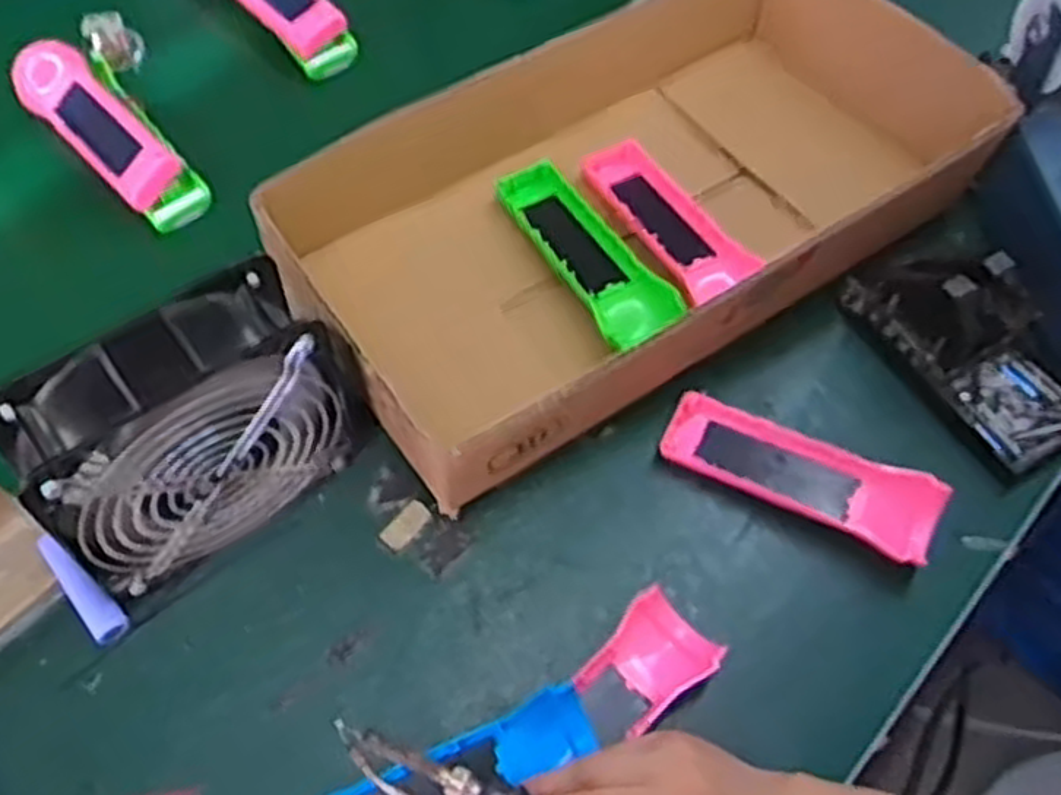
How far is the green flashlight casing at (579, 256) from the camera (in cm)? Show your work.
Opposite edges: (526, 167), (656, 335)
Real size ≈ 13.4 cm
Size in the image = √((656 - 526)² + (335 - 167)²) = 212 px
Focal length ≈ 1020 px
Distance = focal length · real size / size in the image = 1020 · 13.4 / 212 = 64.5 cm
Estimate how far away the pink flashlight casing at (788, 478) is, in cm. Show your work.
Opposite edges: (668, 423), (937, 527)
Real size ≈ 16.4 cm
Size in the image = √((937 - 668)² + (527 - 423)²) = 288 px
Distance = focal length · real size / size in the image = 1020 · 16.4 / 288 = 58.1 cm
